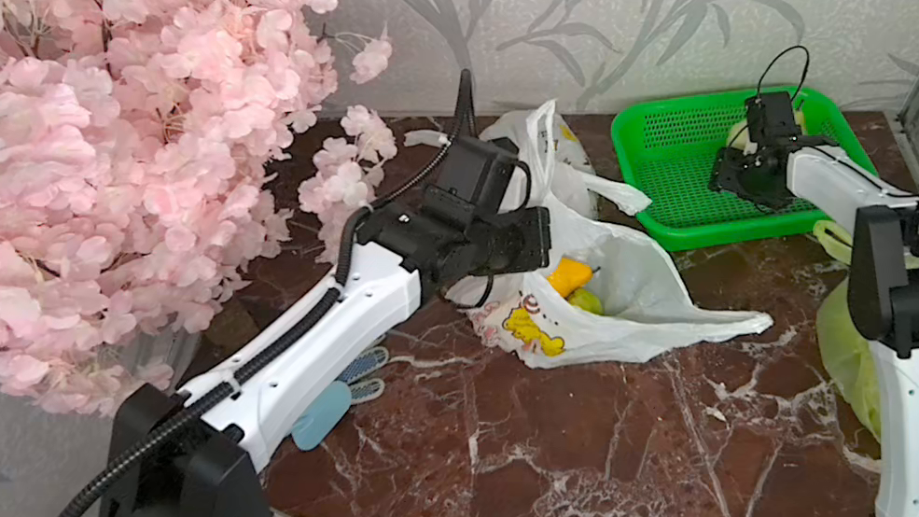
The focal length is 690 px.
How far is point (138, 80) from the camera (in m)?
0.570
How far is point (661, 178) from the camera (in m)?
1.141
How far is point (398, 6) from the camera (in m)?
1.101
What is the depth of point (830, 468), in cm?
85.0
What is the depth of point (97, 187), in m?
0.552
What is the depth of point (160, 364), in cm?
60.8
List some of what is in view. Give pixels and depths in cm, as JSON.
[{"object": "pink artificial blossom tree", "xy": [40, 146], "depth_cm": 42.7}]
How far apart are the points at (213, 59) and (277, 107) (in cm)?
6.1
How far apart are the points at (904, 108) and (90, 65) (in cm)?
124.0
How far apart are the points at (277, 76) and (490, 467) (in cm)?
54.6
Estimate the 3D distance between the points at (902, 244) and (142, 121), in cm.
70.5
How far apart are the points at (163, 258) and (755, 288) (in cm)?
76.5
